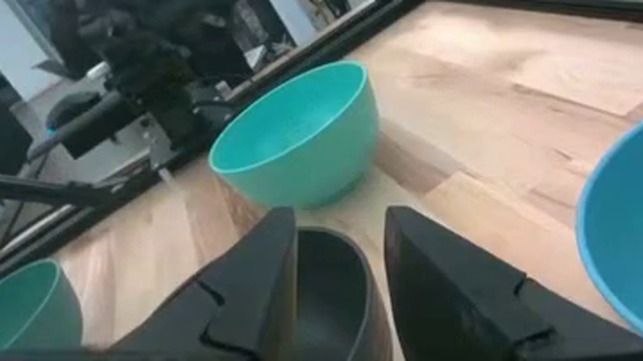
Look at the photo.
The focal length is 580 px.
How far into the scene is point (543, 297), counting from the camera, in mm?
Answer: Its depth is about 72 mm.
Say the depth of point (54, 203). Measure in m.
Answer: The camera is 0.748 m from point (54, 203).
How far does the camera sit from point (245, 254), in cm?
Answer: Close to 8.5 cm.
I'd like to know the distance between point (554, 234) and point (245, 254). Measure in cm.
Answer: I get 28.8 cm.
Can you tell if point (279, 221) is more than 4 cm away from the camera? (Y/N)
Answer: Y
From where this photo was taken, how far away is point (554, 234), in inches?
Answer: The depth is 13.2 in.
